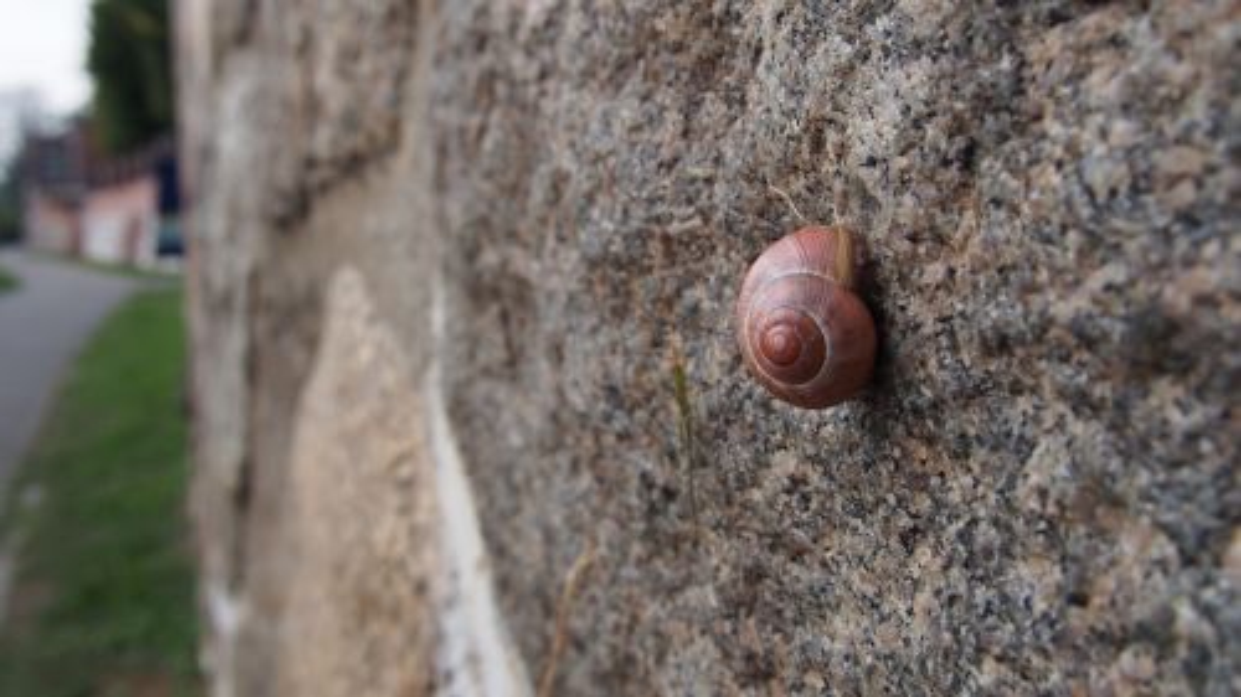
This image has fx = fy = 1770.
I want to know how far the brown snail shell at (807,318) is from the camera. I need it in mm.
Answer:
207 mm
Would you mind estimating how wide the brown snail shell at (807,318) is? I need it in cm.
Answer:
1.5 cm
